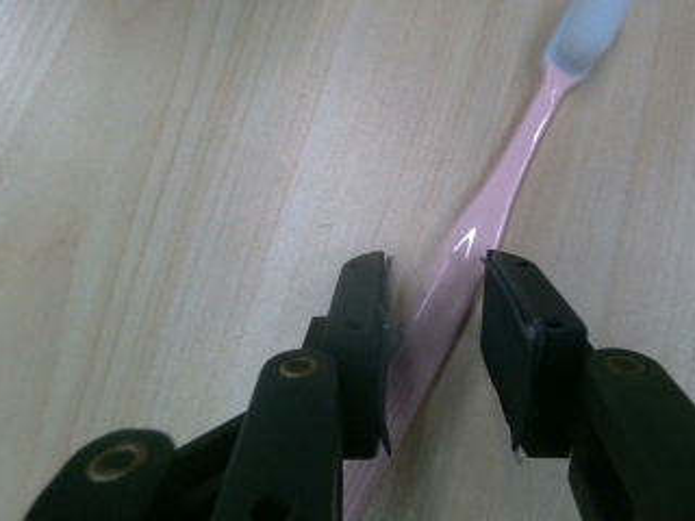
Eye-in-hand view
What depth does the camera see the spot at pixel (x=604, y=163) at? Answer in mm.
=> 114 mm.
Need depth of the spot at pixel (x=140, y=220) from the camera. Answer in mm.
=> 125 mm.
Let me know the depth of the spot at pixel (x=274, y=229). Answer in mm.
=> 121 mm.
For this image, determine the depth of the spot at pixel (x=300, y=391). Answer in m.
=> 0.065 m.
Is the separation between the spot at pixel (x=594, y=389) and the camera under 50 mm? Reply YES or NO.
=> NO.
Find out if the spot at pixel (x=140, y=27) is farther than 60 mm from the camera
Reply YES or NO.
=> YES.
